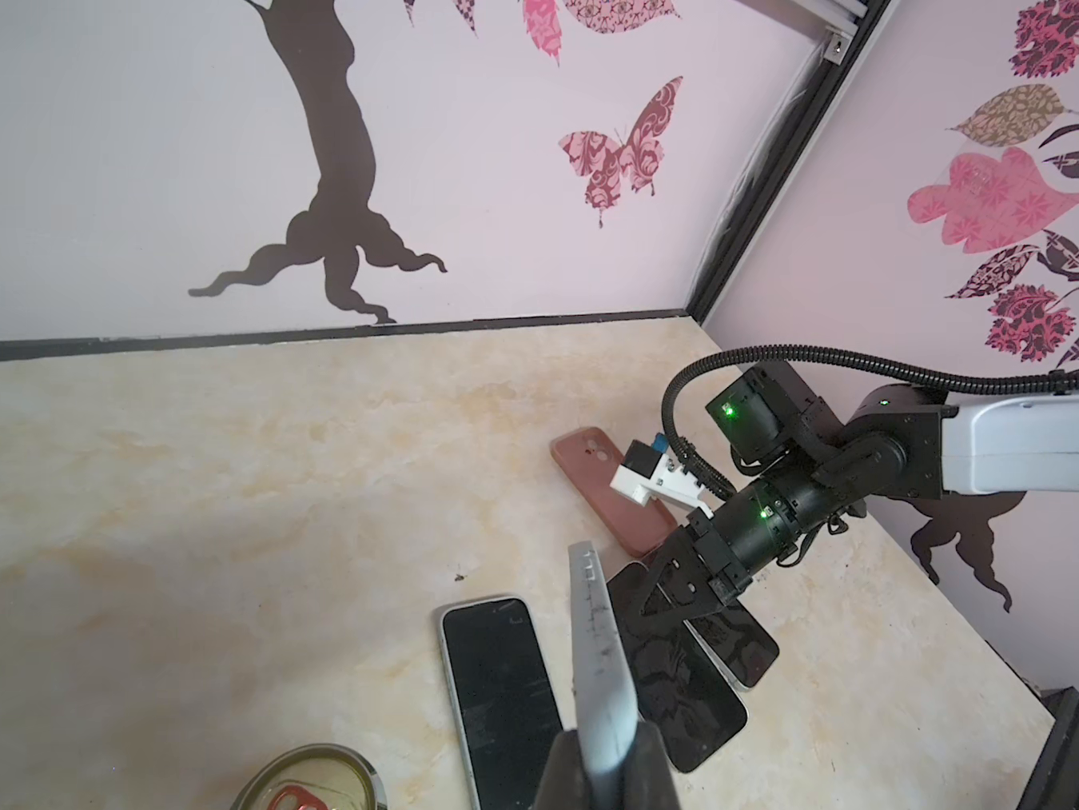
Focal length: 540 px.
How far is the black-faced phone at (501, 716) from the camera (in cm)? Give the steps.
Physical span ≈ 7.2 cm
Endpoints: (457, 725), (557, 705)
Span in the image = √((557 - 457)² + (725 - 705)²) = 102 px
Depth = focal length × physical span / span in the image = 540 × 7.2 / 102 = 38.1 cm
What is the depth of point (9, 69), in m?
0.352
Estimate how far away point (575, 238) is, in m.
0.740
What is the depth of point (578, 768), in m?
0.080
